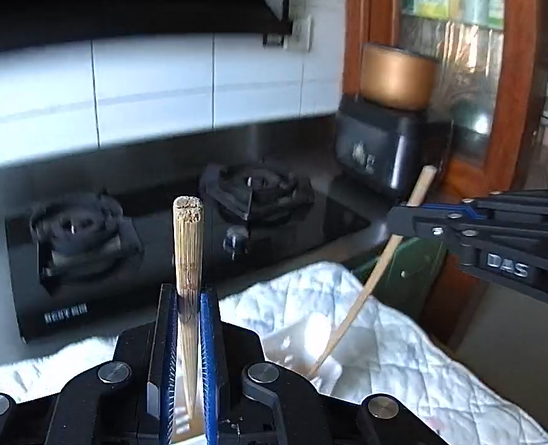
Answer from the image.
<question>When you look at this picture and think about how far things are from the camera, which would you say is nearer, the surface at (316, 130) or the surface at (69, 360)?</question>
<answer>the surface at (69, 360)</answer>
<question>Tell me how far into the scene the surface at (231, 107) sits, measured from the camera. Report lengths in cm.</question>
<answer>107.7 cm</answer>
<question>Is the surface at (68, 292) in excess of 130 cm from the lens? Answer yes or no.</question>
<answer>no</answer>
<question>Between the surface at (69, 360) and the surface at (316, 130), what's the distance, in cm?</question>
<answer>106.8 cm</answer>
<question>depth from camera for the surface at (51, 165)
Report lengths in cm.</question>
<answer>80.1 cm</answer>
